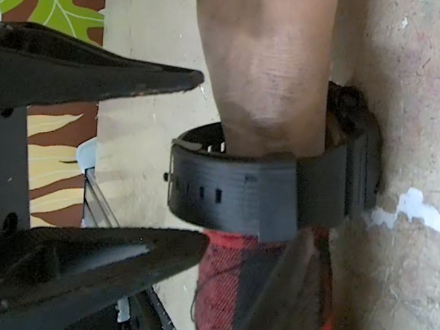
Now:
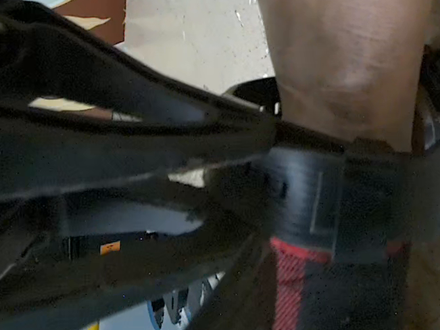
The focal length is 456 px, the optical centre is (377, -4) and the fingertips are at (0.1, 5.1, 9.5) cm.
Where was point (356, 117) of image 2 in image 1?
[276, 135]
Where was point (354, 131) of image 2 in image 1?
[275, 146]
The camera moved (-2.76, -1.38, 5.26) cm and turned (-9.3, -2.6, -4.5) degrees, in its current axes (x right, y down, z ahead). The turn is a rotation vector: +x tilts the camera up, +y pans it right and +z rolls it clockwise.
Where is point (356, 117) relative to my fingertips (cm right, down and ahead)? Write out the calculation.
Match in image 1: (276, 135)
Lens distortion: small
Corrected for the turn = (276, 135) rotated by (9.3, 2.6, 4.5) degrees = (293, 49)
Shift in y = 49 − 117 = -68 px
Pixels from centre = 49 − (-4) = 53 px
Depth = (focal length × move down − pixels from centre × move ahead) ÷ shift = (456 × (-1.38) − 53 × 5.26) ÷ (-68) = (-629.28 − 278.78) ÷ (-68) = -908.06 ÷ (-68) = 13.4 cm
Right of the camera ≈ -0.6 cm
Down from the camera ≈ 3.3 cm
From the fingertips = (right, down, depth) − fingertips = (-0.6, 3.3, 13.4) − (0.1, 5.1, 9.5) = (-0.7, -1.8, 3.9) cm
Between the fingers? no
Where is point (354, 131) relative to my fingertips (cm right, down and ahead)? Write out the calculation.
Match in image 1: (275, 146)
Lens distortion: small
Corrected for the turn = (275, 146) rotated by (9.3, 2.6, 4.5) degrees = (292, 59)
Shift in y = 59 − 131 = -72 px
Pixels from centre = 59 − (-4) = 63 px
Depth = (focal length × move down − pixels from centre × move ahead) ÷ shift = (456 × (-1.38) − 63 × 5.26) ÷ (-72) = (-629.28 − 331.38) ÷ (-72) = -960.66 ÷ (-72) = 13.3 cm
Right of the camera ≈ -0.7 cm
Down from the camera ≈ 3.7 cm
From the fingertips = (right, down, depth) − fingertips = (-0.7, 3.7, 13.3) − (0.1, 5.1, 9.5) = (-0.8, -1.4, 3.8) cm
Between the fingers? no
